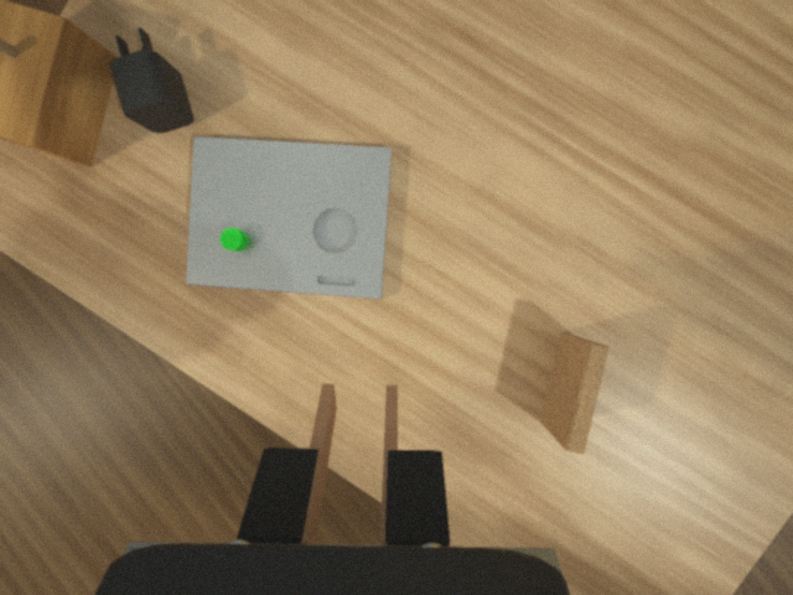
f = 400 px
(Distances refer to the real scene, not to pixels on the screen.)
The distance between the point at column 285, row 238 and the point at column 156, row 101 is 0.090 m.
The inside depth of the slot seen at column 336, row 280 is 0.004 m.
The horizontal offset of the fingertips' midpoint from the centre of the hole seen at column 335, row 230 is 0.068 m.
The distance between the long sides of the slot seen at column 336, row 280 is 0.005 m.
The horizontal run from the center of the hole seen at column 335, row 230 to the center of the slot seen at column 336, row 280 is 0.027 m.
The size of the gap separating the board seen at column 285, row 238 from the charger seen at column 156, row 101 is 0.010 m.
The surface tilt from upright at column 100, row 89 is 0°.
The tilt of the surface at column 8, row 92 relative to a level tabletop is 0°.
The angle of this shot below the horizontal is 87°.
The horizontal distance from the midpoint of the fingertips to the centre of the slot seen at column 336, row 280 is 0.044 m.
